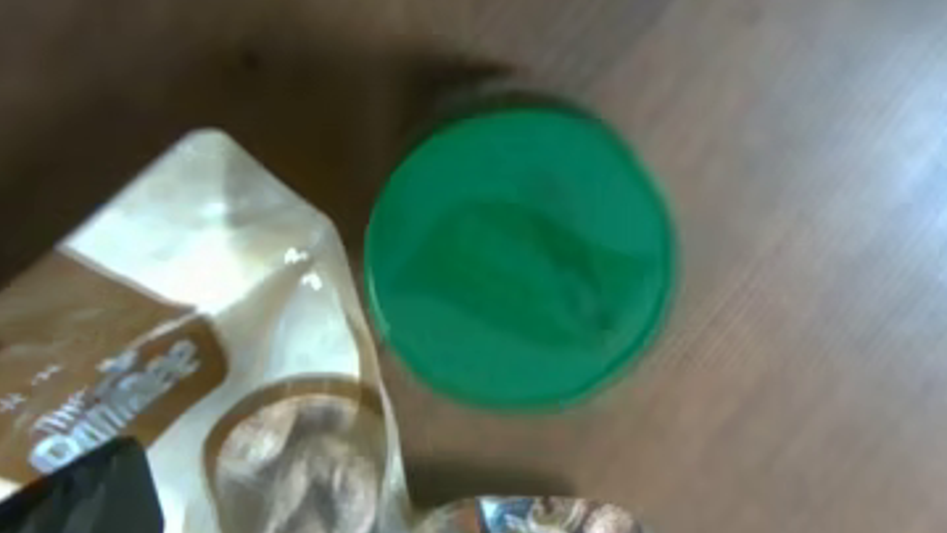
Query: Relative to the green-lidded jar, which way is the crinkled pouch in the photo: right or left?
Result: left
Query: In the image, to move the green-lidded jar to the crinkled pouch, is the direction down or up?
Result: down
